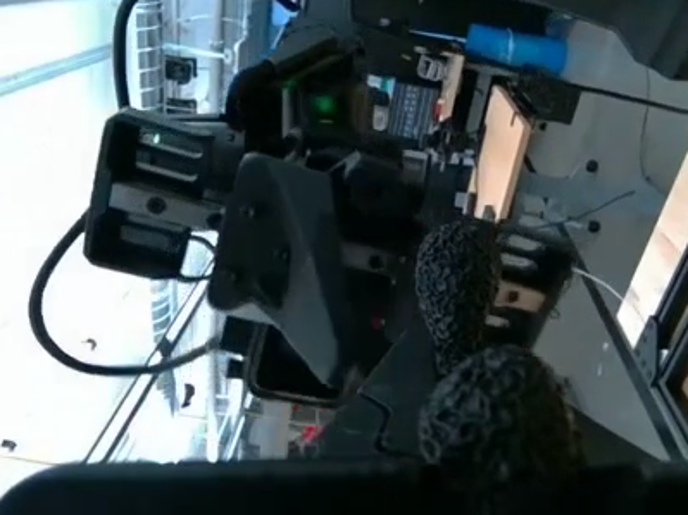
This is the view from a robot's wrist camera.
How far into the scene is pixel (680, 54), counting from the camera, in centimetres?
42.6cm
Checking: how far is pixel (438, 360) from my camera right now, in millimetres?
87mm
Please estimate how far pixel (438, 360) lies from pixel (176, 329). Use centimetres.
421.9cm
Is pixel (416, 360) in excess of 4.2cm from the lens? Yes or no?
yes
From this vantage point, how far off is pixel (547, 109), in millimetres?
1855mm
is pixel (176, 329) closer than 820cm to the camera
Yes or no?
yes
